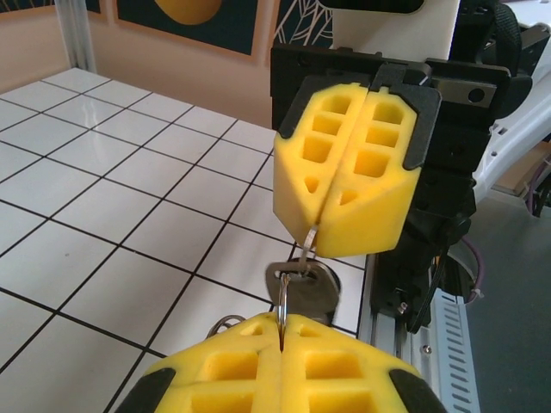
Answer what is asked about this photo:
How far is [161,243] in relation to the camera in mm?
428

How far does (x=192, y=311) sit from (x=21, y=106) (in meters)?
0.523

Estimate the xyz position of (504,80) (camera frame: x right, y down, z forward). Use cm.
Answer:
(9.3, -5.1, 13.5)

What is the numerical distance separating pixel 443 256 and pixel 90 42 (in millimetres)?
849

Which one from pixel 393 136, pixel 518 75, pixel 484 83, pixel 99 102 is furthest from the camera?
pixel 99 102

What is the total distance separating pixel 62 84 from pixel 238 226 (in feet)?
1.703

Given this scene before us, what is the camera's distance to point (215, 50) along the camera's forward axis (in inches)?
27.87

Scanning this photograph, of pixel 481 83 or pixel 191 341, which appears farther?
pixel 191 341

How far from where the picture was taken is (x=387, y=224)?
0.366 feet

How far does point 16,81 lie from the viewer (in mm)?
675

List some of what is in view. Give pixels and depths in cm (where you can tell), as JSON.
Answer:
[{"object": "keyring", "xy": [308, 245]}, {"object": "key", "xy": [317, 291], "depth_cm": 11.4}]

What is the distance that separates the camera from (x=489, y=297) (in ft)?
1.495

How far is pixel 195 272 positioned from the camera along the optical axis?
40.3cm

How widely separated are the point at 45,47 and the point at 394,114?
85.6cm

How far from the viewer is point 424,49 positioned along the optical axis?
146 mm

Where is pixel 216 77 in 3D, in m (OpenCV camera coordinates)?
(-0.125, -0.284, 0.739)

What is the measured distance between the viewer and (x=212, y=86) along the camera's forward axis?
2.469 ft

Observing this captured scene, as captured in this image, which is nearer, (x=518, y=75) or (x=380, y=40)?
(x=380, y=40)
